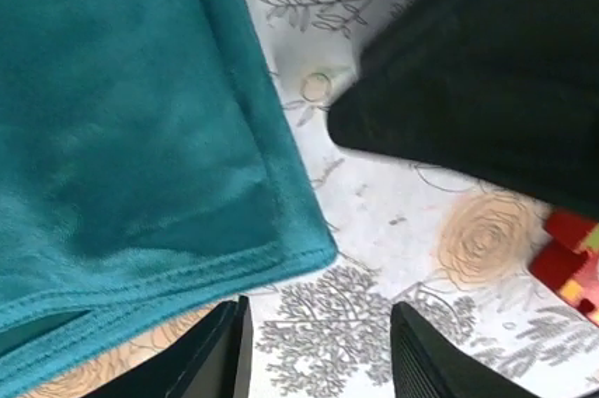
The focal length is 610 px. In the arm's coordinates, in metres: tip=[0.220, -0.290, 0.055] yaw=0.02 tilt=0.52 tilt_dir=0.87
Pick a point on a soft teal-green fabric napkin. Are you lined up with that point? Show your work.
Soft teal-green fabric napkin: pixel (18, 182)
Spot straight below the gripper: (282, 253)
Gap right in the image ≈ -0.064 m
Gap up in the image ≈ 0.027 m
Image right, in the arm's axes = (cos(yaw), sin(yaw)) = (cos(0.02), sin(0.02)) = (1.000, 0.020)
Image up, in the arm's axes = (-sin(yaw), cos(yaw)) = (-0.020, 1.000)
Move = gap right × image right + gap up × image up = -0.064 × (1.000, 0.020) + 0.027 × (-0.020, 1.000) = (-0.065, 0.026) m
Goal = tip + move = (0.220, -0.290) + (-0.065, 0.026) = (0.155, -0.264) m
Length of the move = √((-0.065)² + 0.026²) = 0.070 m
Lined up (within 0.02 m)? 0.070 ≥ 0.02, so no
